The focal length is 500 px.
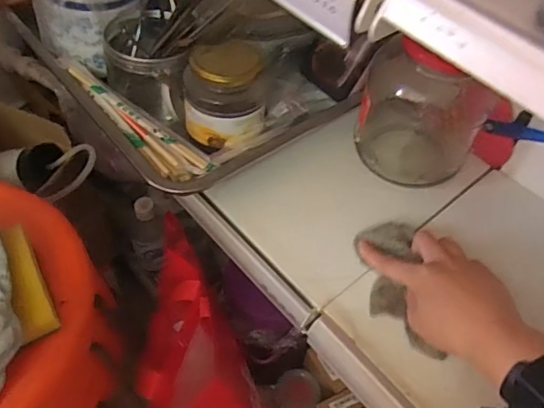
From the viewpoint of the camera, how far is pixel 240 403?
1.775 feet

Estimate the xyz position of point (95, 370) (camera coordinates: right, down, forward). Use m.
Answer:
(-0.167, 0.158, 0.473)

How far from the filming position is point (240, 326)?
2.179 feet

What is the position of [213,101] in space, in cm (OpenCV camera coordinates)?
(-5.9, -10.3, 50.1)

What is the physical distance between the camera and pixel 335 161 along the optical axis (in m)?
0.558

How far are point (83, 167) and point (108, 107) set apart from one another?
132 mm

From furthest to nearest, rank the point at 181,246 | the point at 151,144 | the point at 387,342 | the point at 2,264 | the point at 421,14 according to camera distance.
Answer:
the point at 181,246, the point at 151,144, the point at 387,342, the point at 2,264, the point at 421,14

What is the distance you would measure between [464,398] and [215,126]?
336 millimetres

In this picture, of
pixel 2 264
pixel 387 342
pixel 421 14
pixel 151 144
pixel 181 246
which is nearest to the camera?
pixel 421 14

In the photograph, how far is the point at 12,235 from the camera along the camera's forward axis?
420 millimetres

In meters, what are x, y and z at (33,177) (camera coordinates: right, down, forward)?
(-0.339, -0.037, 0.707)

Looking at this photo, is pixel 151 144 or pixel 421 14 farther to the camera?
pixel 151 144

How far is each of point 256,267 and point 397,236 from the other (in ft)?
0.463

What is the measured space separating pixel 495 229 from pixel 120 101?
412 mm

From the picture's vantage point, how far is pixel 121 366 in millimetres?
538

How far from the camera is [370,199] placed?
1.751ft

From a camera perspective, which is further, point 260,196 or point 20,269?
point 260,196

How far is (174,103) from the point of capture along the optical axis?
54.9 centimetres

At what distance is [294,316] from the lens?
1.553ft

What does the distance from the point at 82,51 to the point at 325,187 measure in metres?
0.314

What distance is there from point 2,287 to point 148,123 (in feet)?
0.706

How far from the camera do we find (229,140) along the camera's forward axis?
51.7 cm
